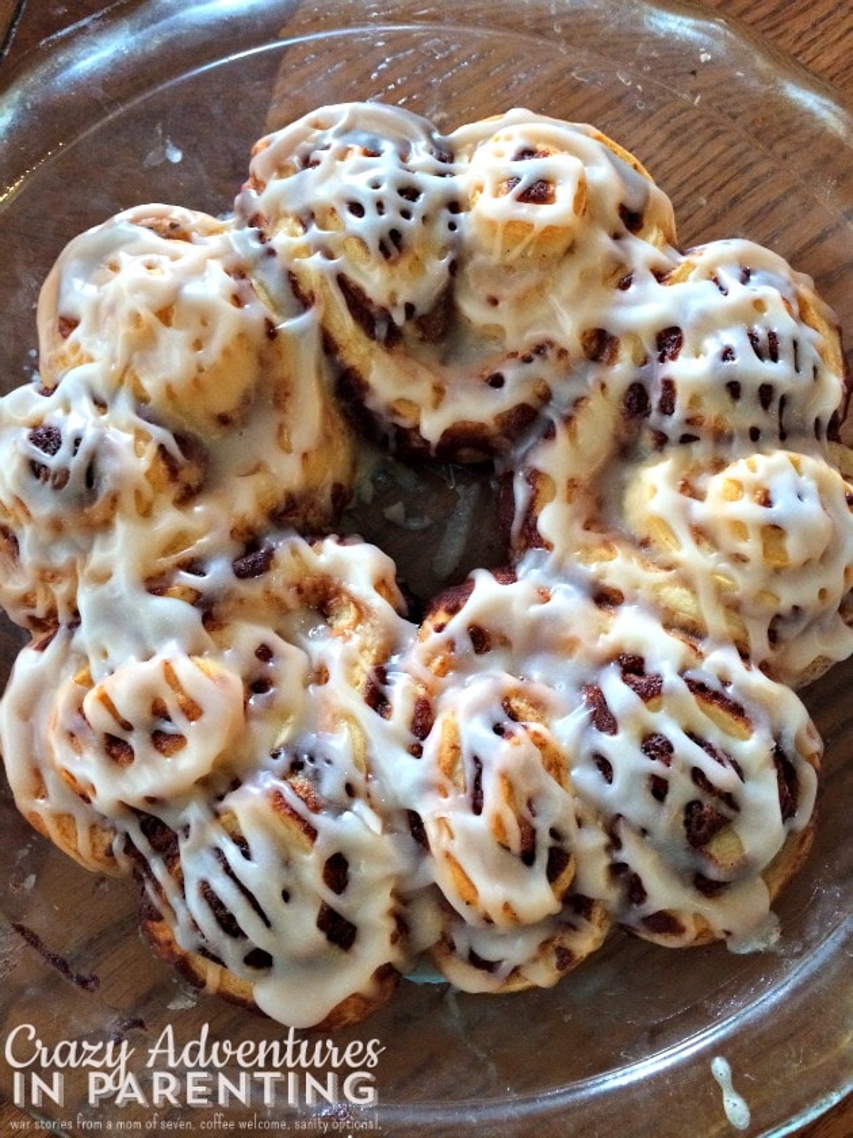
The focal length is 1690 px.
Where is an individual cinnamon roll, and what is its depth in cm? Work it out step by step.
Pixel: (691, 783)
Edge pixels: (653, 618), (720, 938)
Span in the image = √((720 − 653)² + (938 − 618)²) = 327 px
True span ≈ 7.8 cm
Distance = focal length × true span ÷ span in the image = 1690 × 7.8 ÷ 327 = 40.3 cm
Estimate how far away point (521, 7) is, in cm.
49.6
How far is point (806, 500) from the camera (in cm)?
40.6
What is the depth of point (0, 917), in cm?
45.3
